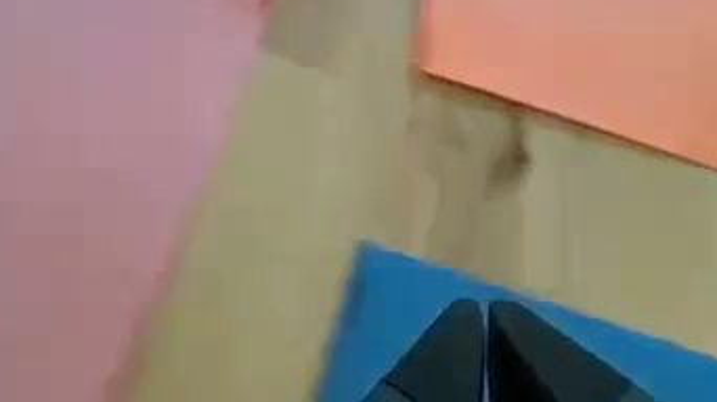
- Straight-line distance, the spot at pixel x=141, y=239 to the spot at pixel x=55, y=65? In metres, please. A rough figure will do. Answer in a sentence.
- From the spot at pixel x=141, y=239 to the spot at pixel x=55, y=65 it is 0.07 metres.
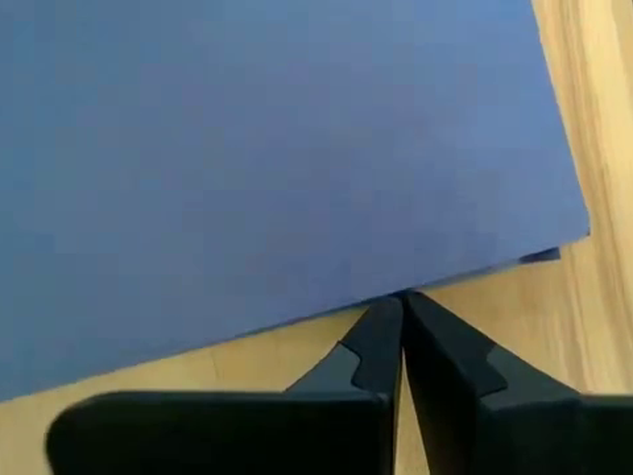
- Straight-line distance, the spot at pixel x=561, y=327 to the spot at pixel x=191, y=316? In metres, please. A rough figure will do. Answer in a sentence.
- From the spot at pixel x=561, y=327 to the spot at pixel x=191, y=316 it is 0.10 metres.
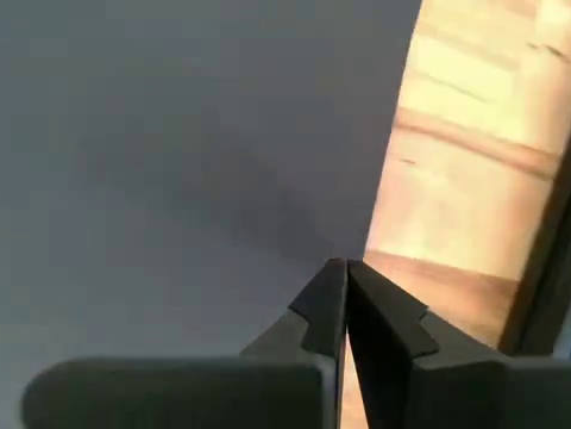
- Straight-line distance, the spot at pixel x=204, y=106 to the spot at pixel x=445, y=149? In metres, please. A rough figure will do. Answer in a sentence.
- From the spot at pixel x=204, y=106 to the spot at pixel x=445, y=149 it is 0.07 metres.
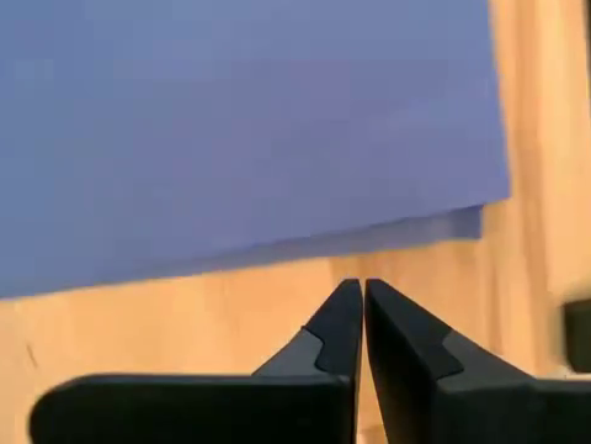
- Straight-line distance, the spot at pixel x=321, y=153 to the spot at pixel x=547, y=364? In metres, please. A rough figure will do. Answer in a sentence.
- From the spot at pixel x=321, y=153 to the spot at pixel x=547, y=364 it is 0.12 metres.
